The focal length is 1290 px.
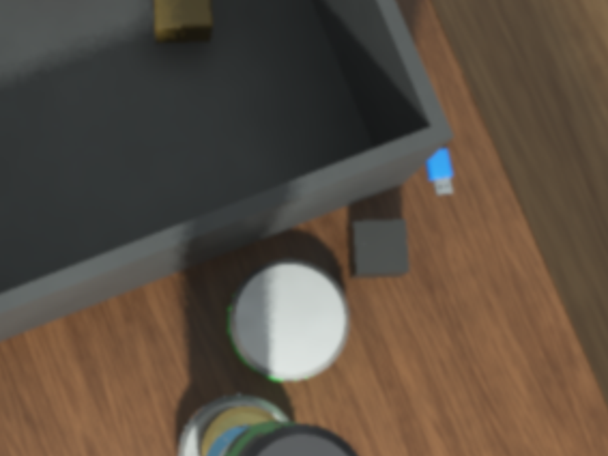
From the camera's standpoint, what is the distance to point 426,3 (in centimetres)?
99.2

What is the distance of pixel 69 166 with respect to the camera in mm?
943

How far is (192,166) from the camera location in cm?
95.3

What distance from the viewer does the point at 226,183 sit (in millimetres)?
954

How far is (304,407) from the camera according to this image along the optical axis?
94.0cm

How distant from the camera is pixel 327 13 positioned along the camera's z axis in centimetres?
94.7
